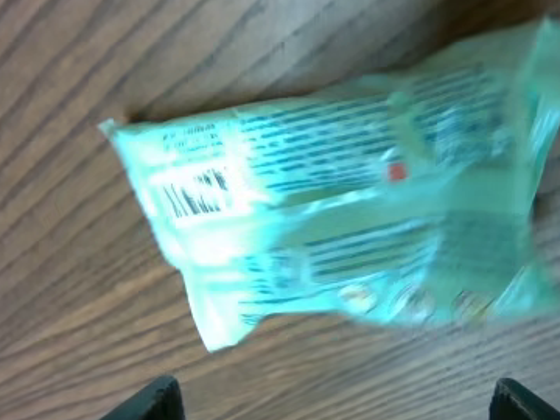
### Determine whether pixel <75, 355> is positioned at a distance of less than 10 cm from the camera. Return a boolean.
False

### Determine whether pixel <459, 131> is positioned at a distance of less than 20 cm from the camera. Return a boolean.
True

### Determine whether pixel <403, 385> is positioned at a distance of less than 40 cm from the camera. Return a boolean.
True

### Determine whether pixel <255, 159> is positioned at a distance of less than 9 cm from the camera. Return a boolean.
False

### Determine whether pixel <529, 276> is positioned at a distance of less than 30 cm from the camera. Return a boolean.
True

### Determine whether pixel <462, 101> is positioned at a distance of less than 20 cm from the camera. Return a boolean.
True

